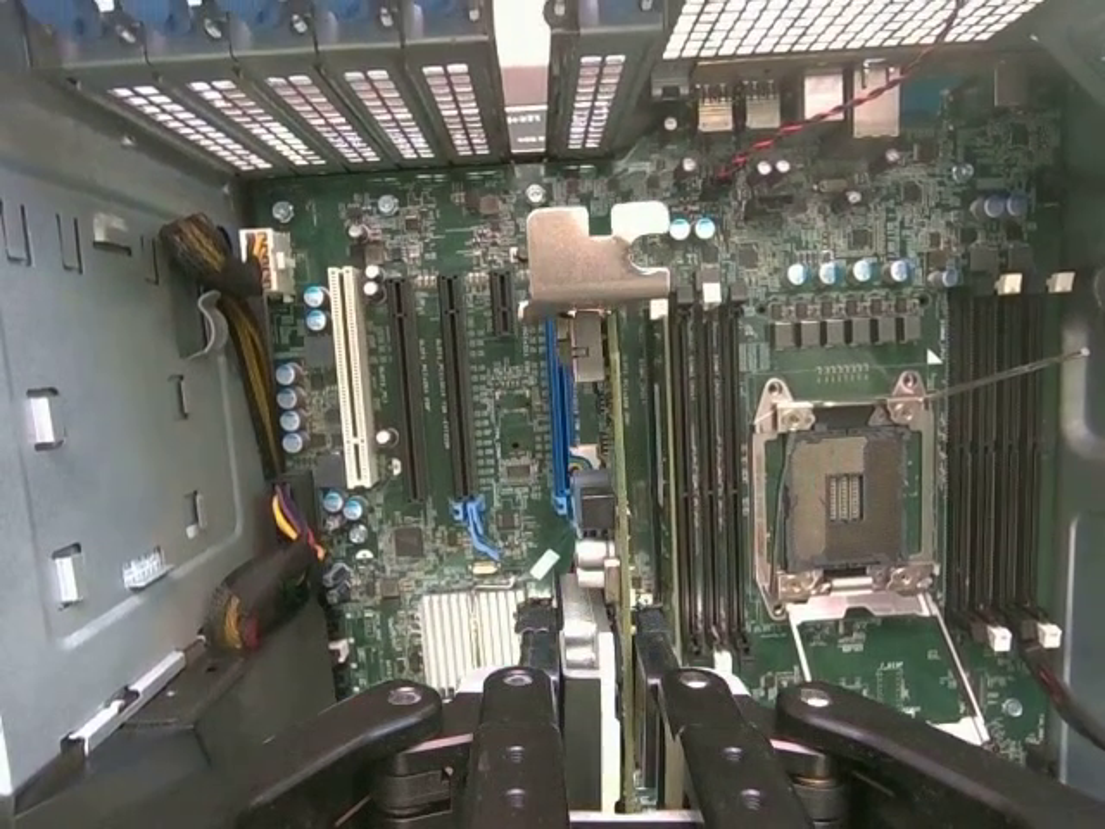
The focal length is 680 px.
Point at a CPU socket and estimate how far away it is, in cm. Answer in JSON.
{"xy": [841, 467], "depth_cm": 27.9}
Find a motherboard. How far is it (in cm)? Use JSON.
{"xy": [731, 444], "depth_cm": 27.8}
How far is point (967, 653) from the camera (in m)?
0.292
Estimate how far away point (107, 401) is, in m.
0.181
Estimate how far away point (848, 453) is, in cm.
27.9
